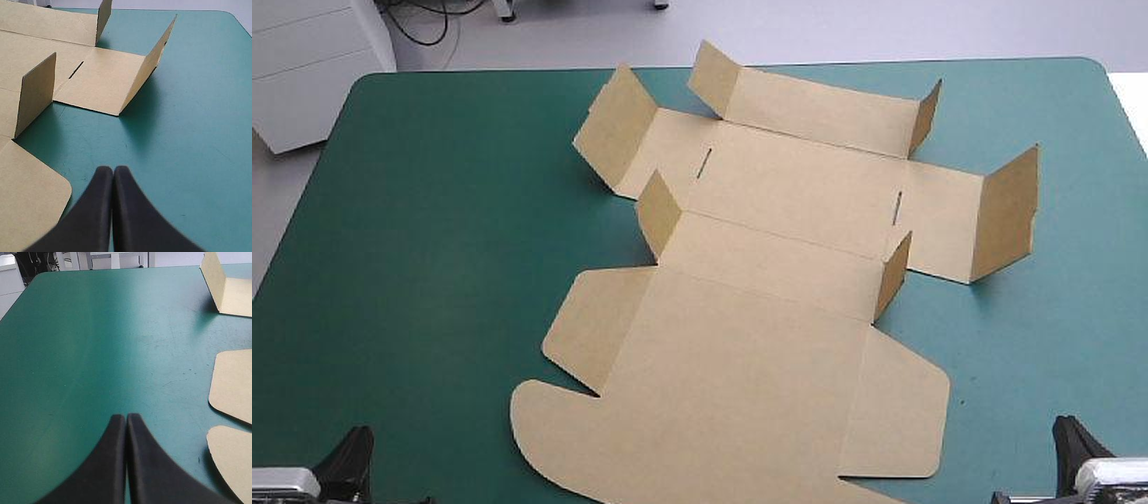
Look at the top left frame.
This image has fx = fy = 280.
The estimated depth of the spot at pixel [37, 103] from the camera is 36.9 centimeters.
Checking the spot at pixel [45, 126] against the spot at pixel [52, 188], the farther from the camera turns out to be the spot at pixel [45, 126].
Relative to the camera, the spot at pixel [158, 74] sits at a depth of 49.0 centimeters.
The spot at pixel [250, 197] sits 32.3 centimeters from the camera.
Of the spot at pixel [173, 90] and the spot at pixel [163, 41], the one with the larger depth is the spot at pixel [173, 90].
